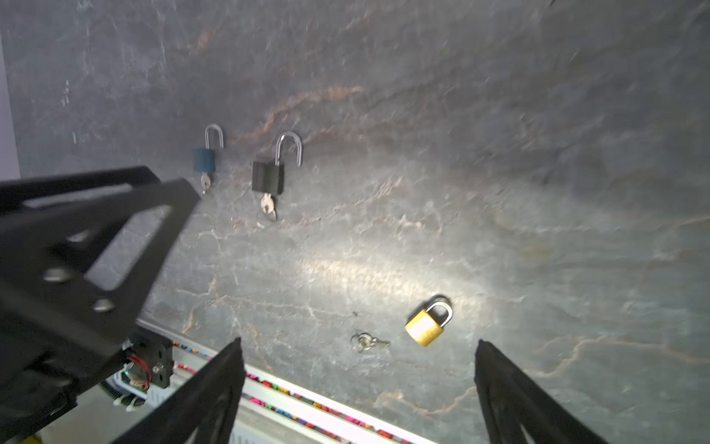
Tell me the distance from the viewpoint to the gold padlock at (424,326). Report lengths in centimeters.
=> approximately 21.8 centimeters
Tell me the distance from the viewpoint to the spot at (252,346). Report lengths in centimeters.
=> approximately 30.2 centimeters
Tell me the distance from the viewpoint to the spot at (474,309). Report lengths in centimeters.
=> approximately 21.3 centimeters
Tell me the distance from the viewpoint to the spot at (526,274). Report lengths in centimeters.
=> approximately 19.7 centimeters
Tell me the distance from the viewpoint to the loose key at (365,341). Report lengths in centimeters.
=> approximately 25.1 centimeters
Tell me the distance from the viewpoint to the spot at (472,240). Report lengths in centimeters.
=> approximately 20.6 centimeters
